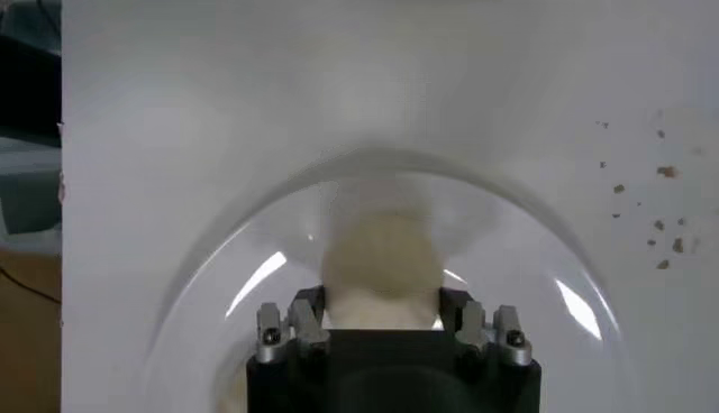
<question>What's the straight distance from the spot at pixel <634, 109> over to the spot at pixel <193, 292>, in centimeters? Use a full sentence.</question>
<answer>Going straight from the spot at pixel <634, 109> to the spot at pixel <193, 292> covers 40 cm.</answer>
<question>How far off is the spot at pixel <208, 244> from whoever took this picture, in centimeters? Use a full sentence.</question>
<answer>From where the picture was taken, the spot at pixel <208, 244> is about 28 cm away.</answer>
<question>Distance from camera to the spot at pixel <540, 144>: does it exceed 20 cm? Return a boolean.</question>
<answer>True</answer>
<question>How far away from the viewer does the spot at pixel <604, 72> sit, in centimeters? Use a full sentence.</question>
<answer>The spot at pixel <604, 72> appears at a camera distance of 33 cm.</answer>
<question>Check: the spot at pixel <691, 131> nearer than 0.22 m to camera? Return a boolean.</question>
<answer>False</answer>
